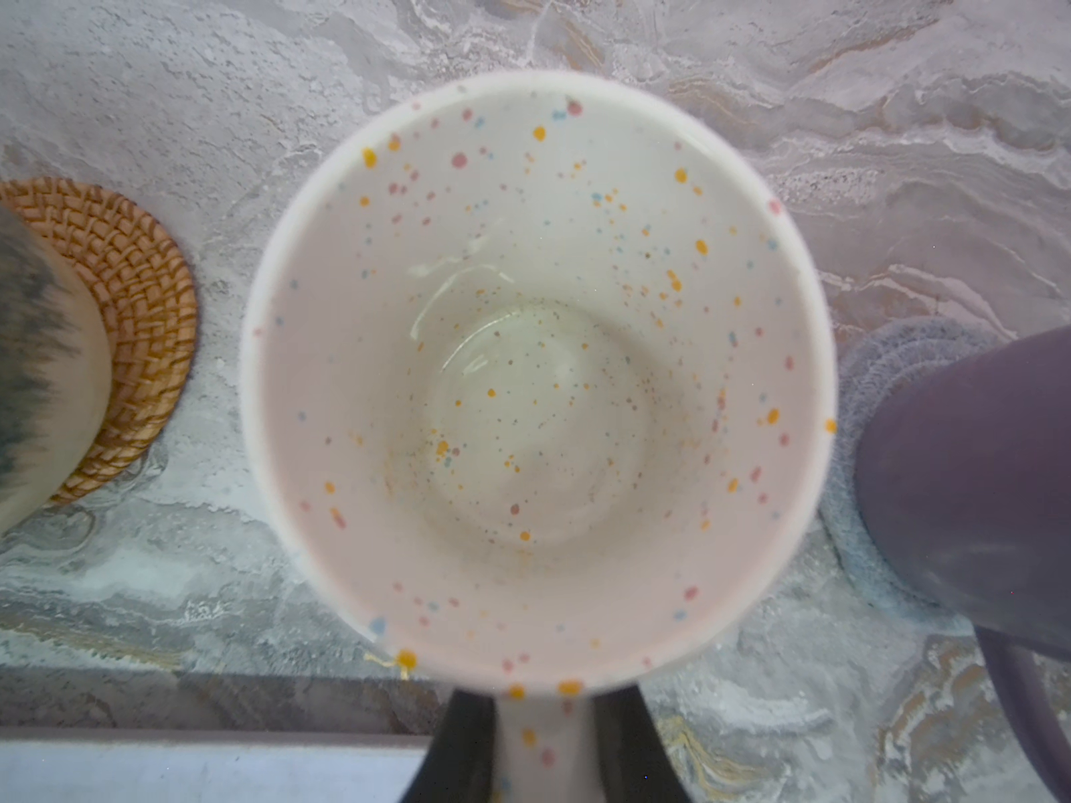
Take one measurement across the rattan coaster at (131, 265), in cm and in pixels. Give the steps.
True size ≈ 9.4 cm
Edges: (79, 183), (135, 458)
Apparent size = √((135 − 79)² + (458 − 183)²) = 281 px
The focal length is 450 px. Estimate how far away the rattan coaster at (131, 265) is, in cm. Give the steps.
Distance from the camera = focal length × true size ÷ apparent size = 450 × 9.4 ÷ 281 = 15.1 cm
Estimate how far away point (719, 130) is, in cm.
18.8
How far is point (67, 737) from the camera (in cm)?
13.7
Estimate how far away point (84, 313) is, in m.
0.124
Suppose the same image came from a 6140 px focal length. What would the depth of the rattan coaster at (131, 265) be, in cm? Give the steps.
Distance from the camera = focal length × true size ÷ apparent size = 6140 × 9.4 ÷ 281 = 205.4 cm
